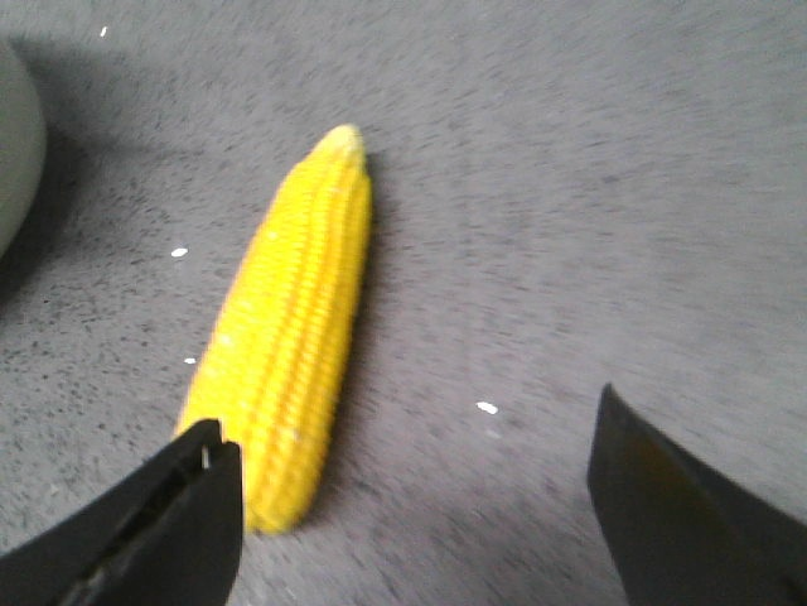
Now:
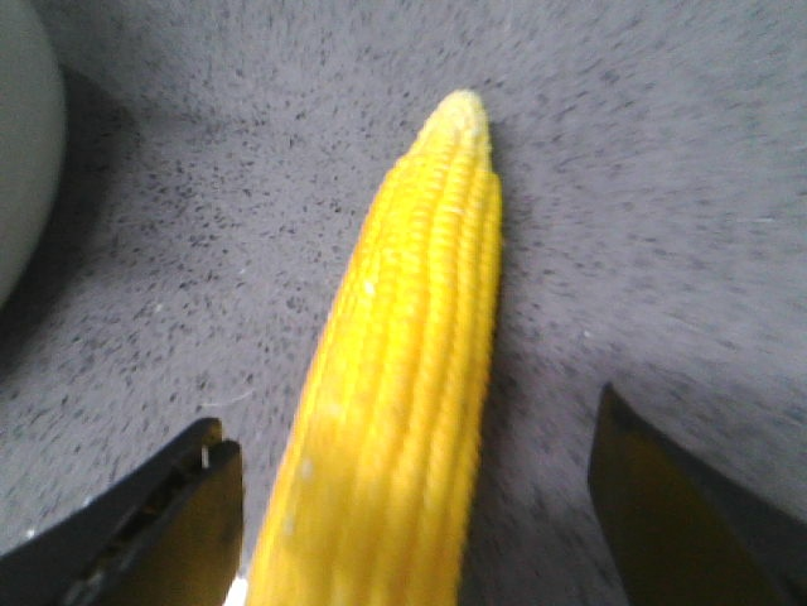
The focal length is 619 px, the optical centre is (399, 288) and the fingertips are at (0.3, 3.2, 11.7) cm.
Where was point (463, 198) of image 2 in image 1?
[339, 183]
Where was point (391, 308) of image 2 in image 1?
[278, 258]
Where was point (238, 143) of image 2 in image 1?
[181, 166]
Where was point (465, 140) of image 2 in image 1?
[345, 152]
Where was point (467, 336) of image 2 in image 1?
[334, 275]
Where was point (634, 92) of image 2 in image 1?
[469, 135]
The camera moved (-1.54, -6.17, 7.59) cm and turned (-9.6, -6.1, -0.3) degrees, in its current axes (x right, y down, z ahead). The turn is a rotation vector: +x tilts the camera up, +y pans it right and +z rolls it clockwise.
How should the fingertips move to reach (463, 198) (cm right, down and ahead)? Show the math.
Same point in image 1: (339, 183)
Lens distortion: small
With the camera's turn undone = (339, 183) rotated by (9.6, 6.1, 0.3) degrees = (405, 73)
Shift in y = 73 - 198 = -125 px
Pixels from centre = 73 - 288 = -215 px
Depth = (focal length × move down - pixels from centre × move ahead) / shift = (619 × (-6.17) - (-215) × 7.59) / (-125) = (-3819.23 - (-1631.85)) / (-125) = -2187.38 / (-125) = 17.5 cm
Right of the camera = (x - centre x) × depth / focal length = (463 - 399) × 17.5 / 619 = 1.8 cm
Down from the camera = (y - centre y) × depth / focal length = (198 - 288) × 17.5 / 619 = -2.5 cm
From the fingertips = (right, down, depth) - fingertips = (1.8, -2.5, 17.5) - (0.3, 3.2, 11.7) = (1.5, -5.7, 5.8) cm
Between the fingers? no
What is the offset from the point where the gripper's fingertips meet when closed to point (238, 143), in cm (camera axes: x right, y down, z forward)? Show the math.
Same point in image 1: (181, 166)
Lens distortion: small
With the camera's turn undone = (181, 166) rotated by (9.6, 6.1, 0.3) degrees = (245, 58)
Shift in y = 58 - 143 = -85 px
Pixels from centre = 58 - 288 = -230 px
Depth = (focal length × move down - pixels from centre × move ahead) / shift = (619 × (-6.17) - (-230) × 7.59) / (-85) = (-3819.23 - (-1745.7)) / (-85) = -2073.53 / (-85) = 24.4 cm
Right of the camera = (x - centre x) × depth / focal length = (238 - 399) × 24.4 / 619 = -6.3 cm
Down from the camera = (y - centre y) × depth / focal length = (143 - 288) × 24.4 / 619 = -5.7 cm
From the fingertips = (right, down, depth) - fingertips = (-6.3, -5.7, 24.4) - (0.3, 3.2, 11.7) = (-6.6, -8.9, 12.7) cm
Between the fingers? no
